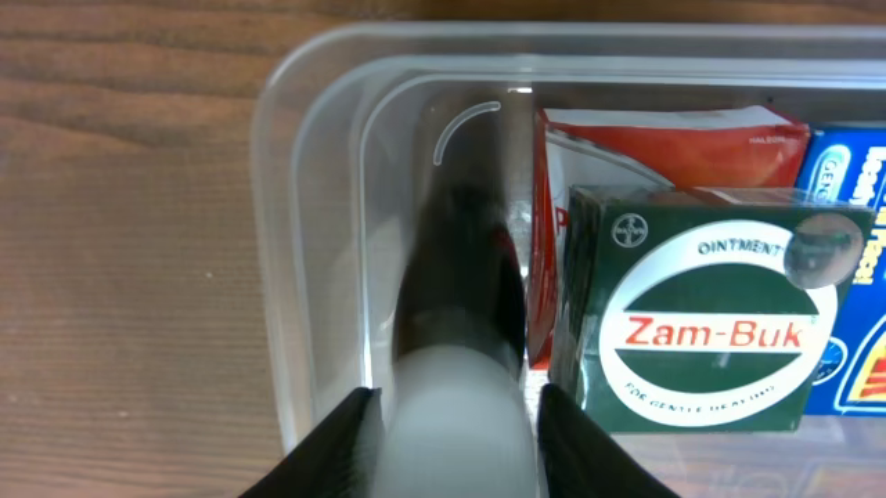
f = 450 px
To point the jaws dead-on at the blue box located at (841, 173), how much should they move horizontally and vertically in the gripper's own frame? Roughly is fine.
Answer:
The in-plane displacement from the gripper axis to the blue box located at (841, 173) amounts to 110 mm right and 37 mm up.
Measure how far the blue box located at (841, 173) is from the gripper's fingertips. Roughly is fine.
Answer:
The Euclidean distance from the gripper fingertips to the blue box is 127 mm.
